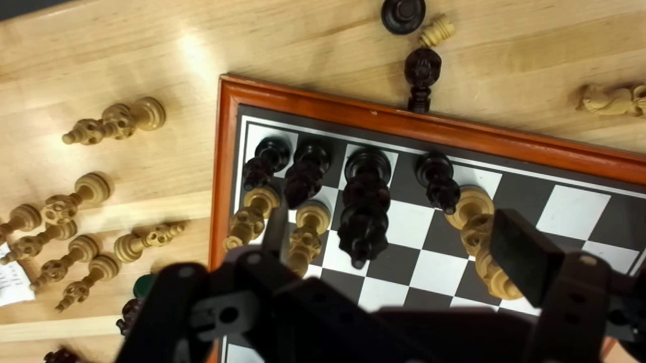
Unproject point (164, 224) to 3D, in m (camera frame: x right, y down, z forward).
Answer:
(-0.156, 0.042, 0.364)

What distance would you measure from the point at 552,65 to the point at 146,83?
0.320 meters

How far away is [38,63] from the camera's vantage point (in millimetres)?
325

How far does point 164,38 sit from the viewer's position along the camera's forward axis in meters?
0.301

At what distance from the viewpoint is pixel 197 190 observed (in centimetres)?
34.6

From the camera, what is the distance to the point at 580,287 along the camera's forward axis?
0.312ft

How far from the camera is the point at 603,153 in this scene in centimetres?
27.1

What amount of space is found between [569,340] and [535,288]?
60 mm

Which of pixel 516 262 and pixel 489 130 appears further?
pixel 489 130

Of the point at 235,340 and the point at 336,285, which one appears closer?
the point at 336,285

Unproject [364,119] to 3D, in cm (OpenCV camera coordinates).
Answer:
(3.2, -4.8, 28.4)

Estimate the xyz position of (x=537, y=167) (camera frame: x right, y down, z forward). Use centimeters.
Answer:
(15.9, -1.1, 27.5)

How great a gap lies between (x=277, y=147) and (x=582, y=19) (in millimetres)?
234

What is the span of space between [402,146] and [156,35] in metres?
0.218

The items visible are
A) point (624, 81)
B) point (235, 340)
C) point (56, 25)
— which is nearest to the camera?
point (624, 81)

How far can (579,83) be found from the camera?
0.269 m

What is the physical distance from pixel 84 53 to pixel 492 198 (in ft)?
1.176

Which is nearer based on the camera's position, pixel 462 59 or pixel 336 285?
pixel 462 59

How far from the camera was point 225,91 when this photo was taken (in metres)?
0.295

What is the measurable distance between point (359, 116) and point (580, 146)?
0.534 feet

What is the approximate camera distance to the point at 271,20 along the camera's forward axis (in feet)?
0.933

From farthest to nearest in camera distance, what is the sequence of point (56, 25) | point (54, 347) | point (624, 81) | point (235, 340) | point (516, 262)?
point (54, 347) > point (235, 340) > point (56, 25) > point (624, 81) > point (516, 262)

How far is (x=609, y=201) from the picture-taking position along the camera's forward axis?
0.277 meters
